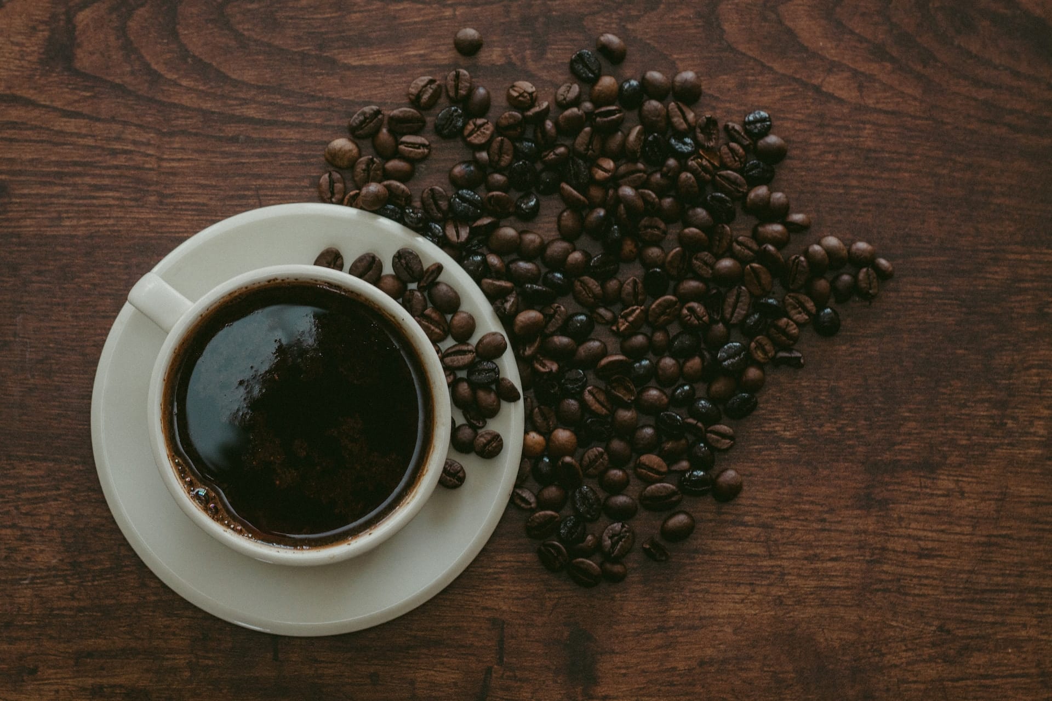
**Question:** Does the white coffee cup have a width larger than 20 cm? (Y/N)
**Answer:** N

**Question:** If you measured straight from the coffee cup handle seen at x=159, y=300 to the white coffee cup seen at x=185, y=322 with a ruler, what would you get? (in cm) Just the number.
**Answer:** 1.1

**Question:** More than 3 cm wide: is that true of the coffee cup handle? (Y/N)
**Answer:** N

**Question:** The white saucer less wide than 28 cm? (Y/N)
**Answer:** Y

